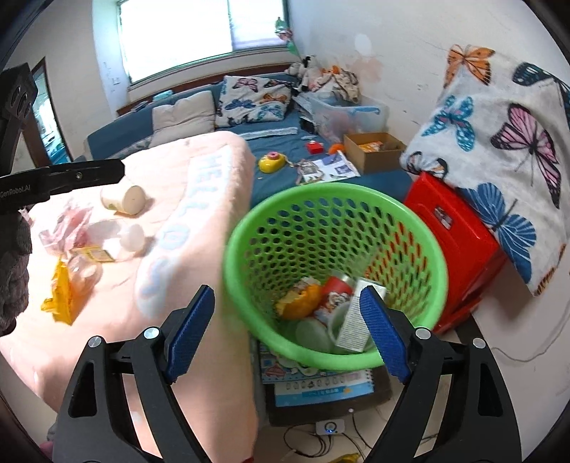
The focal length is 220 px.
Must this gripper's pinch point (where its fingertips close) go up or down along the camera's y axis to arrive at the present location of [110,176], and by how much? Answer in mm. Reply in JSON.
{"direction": "up", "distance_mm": 74}

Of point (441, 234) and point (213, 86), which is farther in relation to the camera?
point (213, 86)

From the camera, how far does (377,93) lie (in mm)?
937

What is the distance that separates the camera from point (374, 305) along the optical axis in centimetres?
9.7

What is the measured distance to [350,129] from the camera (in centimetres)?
98.3

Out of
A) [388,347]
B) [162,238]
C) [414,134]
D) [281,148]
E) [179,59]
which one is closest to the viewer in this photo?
[388,347]

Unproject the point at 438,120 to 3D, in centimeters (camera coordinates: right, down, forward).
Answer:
(43.9, -31.8, 46.8)

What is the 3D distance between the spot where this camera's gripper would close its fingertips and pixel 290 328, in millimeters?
275

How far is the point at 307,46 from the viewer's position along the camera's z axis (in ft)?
5.070

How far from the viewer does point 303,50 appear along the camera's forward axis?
1639mm

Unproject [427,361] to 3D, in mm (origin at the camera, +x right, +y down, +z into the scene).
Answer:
(47, 44, 52)

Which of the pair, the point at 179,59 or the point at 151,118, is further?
the point at 179,59

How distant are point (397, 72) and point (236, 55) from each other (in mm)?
2025

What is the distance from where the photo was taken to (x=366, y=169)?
0.874 metres

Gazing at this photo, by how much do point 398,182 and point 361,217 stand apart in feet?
2.059

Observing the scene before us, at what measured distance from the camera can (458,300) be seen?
0.380m

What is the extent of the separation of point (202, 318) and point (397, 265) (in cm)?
31.4

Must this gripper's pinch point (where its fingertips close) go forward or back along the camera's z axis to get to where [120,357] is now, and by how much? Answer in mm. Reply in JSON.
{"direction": "back", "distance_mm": 76}

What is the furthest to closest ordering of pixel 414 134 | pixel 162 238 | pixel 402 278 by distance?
pixel 414 134 → pixel 402 278 → pixel 162 238

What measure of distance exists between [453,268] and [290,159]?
84.8 cm

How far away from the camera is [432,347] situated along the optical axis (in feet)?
0.193

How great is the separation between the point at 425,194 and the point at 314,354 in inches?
17.88

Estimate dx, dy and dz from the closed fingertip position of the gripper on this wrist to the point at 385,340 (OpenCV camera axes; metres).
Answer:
(0.041, 0.010, -0.051)

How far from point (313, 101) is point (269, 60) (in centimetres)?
152.2

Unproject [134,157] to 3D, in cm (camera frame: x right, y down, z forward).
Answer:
(-47.7, -22.4, 53.5)

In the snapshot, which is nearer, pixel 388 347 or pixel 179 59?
pixel 388 347

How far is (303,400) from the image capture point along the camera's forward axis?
317 millimetres
